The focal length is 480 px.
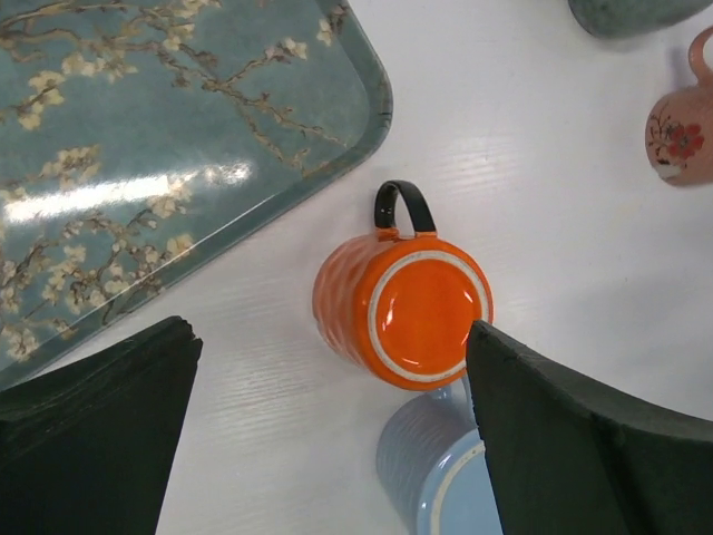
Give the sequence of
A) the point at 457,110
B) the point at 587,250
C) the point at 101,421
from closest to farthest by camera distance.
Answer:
the point at 101,421 → the point at 457,110 → the point at 587,250

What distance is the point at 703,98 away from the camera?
14.32 inches

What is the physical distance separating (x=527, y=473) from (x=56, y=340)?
0.27m

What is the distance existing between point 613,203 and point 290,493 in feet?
1.09

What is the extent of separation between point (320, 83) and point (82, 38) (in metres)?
0.14

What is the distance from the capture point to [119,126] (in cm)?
27.5

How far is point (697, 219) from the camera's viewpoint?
0.42 m

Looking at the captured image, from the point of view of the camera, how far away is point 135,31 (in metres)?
0.28

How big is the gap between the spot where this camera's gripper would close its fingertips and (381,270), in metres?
0.10

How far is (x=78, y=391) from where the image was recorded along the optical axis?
3.39 inches

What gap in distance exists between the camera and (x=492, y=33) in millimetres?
353

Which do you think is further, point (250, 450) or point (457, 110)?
point (457, 110)

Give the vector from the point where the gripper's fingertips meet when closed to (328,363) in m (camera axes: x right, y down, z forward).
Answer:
(-0.011, 0.047, 0.175)

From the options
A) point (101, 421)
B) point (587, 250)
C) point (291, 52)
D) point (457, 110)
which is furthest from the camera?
point (587, 250)

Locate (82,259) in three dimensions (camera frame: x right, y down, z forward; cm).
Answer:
(-15.7, -0.5, 27.2)

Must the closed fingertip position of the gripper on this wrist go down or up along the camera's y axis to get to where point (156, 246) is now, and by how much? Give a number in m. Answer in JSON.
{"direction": "up", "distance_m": 0.030}

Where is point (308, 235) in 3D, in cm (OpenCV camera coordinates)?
(-3.2, -2.1, 31.7)

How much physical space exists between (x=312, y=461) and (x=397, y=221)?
173 mm

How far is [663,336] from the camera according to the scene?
416 mm

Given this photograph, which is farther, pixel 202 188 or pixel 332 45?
pixel 332 45

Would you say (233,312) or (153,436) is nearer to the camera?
(153,436)

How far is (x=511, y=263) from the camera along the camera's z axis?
36.6 centimetres

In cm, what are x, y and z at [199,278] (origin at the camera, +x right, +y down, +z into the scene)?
(-9.7, 0.7, 29.7)

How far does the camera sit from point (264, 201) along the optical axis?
30.3cm

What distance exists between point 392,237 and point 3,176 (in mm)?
218

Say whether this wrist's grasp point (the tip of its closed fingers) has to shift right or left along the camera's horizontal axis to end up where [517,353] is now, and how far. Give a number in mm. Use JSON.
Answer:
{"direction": "right", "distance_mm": 45}

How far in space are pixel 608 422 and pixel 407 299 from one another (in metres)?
0.18
